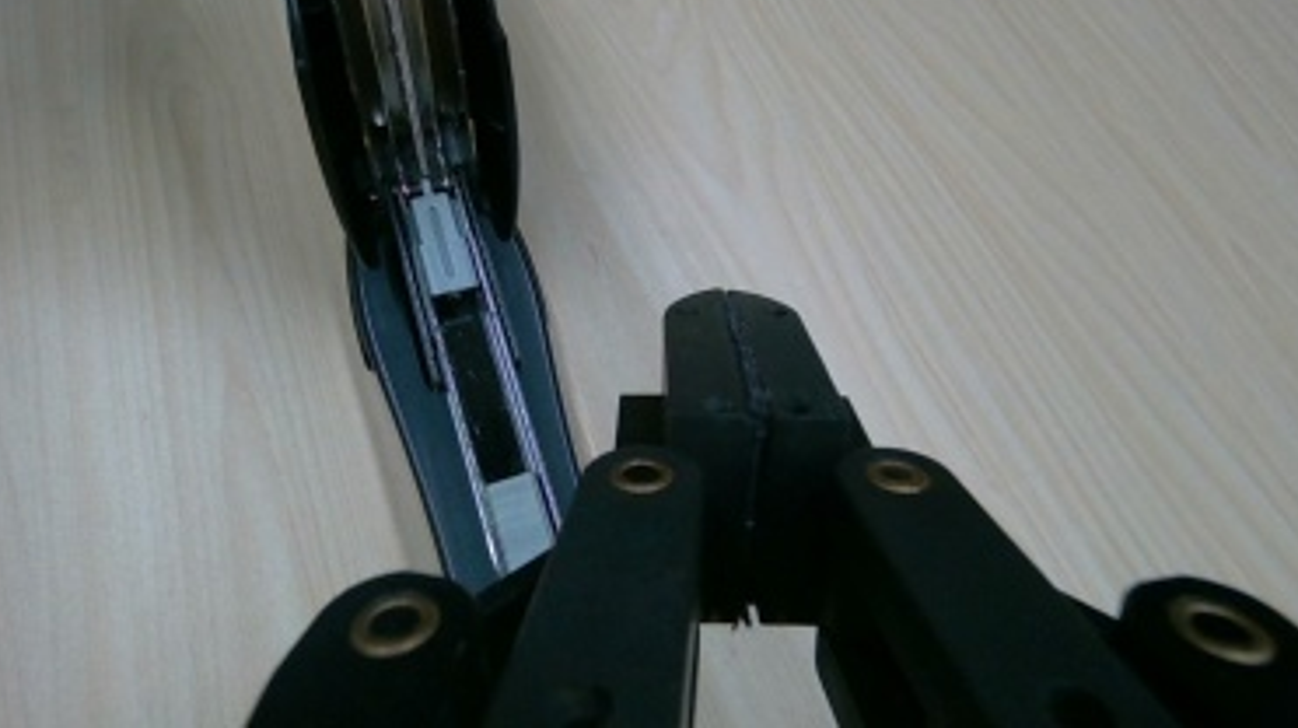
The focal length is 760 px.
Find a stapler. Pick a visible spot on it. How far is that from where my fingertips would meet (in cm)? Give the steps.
Where the fingertips would meet: at (716, 352), depth ~ 11.2 cm
Stapler: at (393, 19), depth ~ 17.9 cm
Forward = object depth - fingertip depth = 17.9 - 11.2 = 6.7 cm
Right of the fingertips ~ -7.1 cm
Down from the fingertips ~ -7.5 cm
Distance = sqrt(forward**2 + right**2 + down**2) = sqrt(6.7**2 + (-7.1)**2 + (-7.5)**2) = 12.3 cm
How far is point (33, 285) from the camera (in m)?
0.214
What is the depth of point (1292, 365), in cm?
28.5
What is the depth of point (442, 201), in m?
0.201
